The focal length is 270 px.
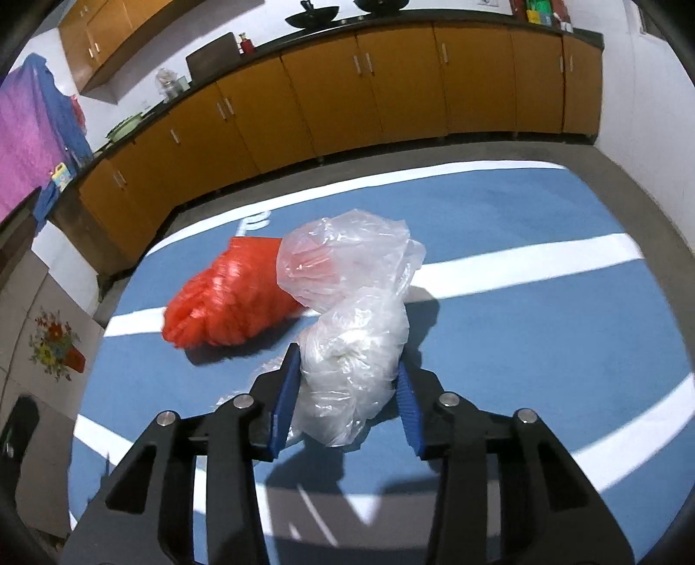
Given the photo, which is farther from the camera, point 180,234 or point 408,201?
point 180,234

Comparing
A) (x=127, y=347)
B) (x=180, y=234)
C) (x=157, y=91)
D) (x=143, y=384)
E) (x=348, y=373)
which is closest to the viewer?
(x=348, y=373)

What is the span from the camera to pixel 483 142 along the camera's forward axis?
4.067 ft

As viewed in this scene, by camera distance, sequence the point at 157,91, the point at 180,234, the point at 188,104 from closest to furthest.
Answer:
the point at 180,234 → the point at 188,104 → the point at 157,91

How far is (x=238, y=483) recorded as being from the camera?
0.143ft

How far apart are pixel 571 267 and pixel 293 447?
0.213 meters

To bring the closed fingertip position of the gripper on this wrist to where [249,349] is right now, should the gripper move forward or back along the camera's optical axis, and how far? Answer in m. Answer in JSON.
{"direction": "forward", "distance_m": 0.039}

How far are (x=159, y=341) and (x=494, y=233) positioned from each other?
29.8cm

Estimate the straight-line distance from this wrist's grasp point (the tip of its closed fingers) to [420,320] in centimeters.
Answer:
5.0

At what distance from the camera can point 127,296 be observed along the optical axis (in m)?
0.269

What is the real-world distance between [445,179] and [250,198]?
1.422 metres

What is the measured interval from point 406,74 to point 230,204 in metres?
1.239

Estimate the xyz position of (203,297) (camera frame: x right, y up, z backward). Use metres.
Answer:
(-0.087, -0.009, -0.147)

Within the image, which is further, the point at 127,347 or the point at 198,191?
the point at 198,191

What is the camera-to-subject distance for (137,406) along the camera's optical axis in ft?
0.517

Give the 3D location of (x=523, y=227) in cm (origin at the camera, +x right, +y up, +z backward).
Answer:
(13.8, 4.3, -17.5)

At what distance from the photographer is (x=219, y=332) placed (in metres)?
0.146

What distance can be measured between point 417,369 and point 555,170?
28.8 centimetres

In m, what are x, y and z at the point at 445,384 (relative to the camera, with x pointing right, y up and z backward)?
(0.051, -0.052, -0.124)

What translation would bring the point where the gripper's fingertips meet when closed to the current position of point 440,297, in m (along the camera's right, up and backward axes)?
(0.056, 0.028, -0.029)

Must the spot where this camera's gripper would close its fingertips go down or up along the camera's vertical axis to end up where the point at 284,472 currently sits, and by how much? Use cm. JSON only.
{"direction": "down", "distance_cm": 6.3}

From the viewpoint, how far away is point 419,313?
6.12 inches

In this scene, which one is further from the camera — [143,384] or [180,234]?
[180,234]

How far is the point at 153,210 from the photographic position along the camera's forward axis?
1417 millimetres

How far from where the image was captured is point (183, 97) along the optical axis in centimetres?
103.4

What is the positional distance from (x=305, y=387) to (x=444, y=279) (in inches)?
4.33

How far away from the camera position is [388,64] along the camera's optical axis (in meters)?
0.977
